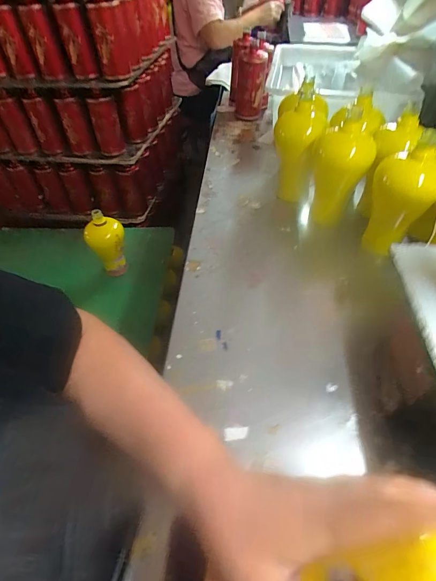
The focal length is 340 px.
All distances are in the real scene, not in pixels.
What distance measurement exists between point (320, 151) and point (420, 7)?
695 mm

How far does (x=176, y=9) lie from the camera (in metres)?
1.129

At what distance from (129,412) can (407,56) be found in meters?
1.035

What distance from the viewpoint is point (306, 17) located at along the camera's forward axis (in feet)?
4.292

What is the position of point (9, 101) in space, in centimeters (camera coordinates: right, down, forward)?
(-60.1, -54.5, 97.1)

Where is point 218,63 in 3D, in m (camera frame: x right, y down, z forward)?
(0.003, -0.847, 1.253)

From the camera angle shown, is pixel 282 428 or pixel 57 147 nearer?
pixel 282 428

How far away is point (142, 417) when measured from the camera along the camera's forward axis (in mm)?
291

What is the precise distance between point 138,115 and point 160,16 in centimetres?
30.8

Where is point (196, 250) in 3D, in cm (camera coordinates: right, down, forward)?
(-4.1, -7.6, 63.9)

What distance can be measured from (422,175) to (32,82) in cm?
100.3

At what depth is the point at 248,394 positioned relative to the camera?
0.439m

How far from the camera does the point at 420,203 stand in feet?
1.732

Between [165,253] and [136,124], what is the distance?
1.330 feet

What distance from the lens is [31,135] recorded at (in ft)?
3.397

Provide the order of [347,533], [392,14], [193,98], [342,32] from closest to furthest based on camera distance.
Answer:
1. [347,533]
2. [392,14]
3. [342,32]
4. [193,98]

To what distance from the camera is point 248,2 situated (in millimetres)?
1163

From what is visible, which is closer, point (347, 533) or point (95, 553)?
point (347, 533)

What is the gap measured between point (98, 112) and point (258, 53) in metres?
0.469

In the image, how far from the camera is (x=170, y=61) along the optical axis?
4.423ft

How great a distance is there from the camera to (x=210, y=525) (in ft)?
0.715

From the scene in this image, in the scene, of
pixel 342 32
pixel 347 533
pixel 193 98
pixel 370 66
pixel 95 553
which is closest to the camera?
pixel 347 533

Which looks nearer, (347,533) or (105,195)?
(347,533)
